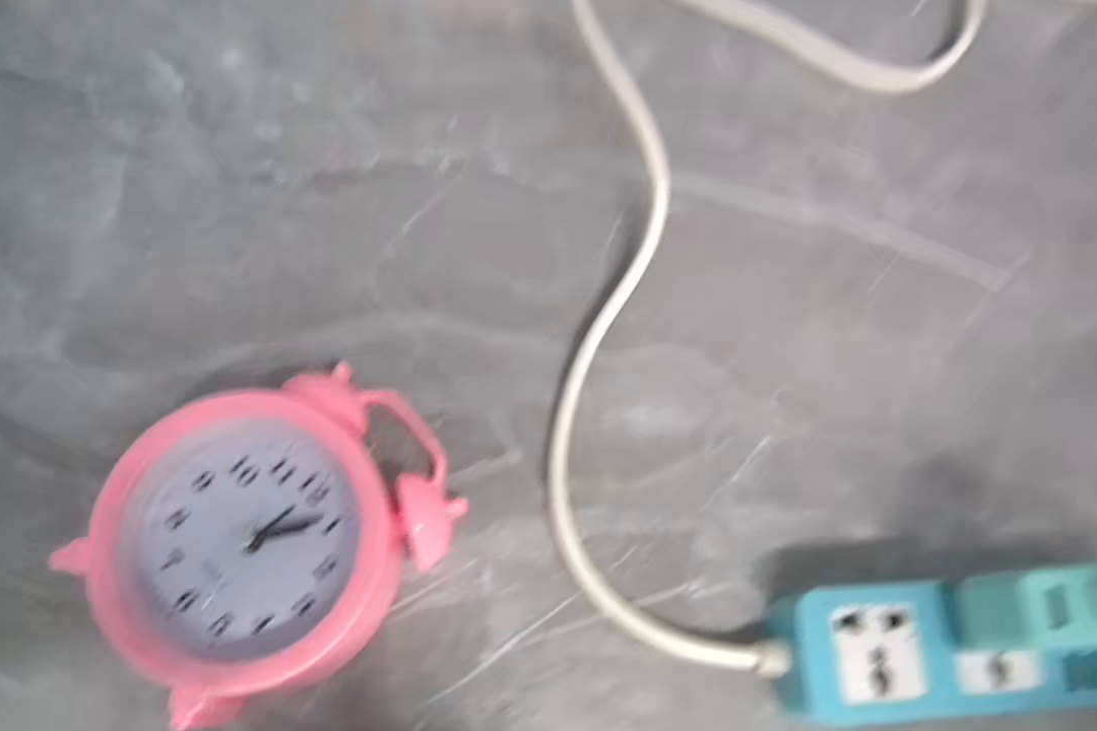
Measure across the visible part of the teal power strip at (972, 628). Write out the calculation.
Physical size ≈ 5.5 cm
Opposite edges: (968, 577), (980, 715)
Size in the image = √((980 - 968)² + (715 - 577)²) = 139 px
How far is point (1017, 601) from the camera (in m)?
0.239
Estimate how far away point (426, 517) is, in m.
0.277
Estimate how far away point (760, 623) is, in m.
0.298
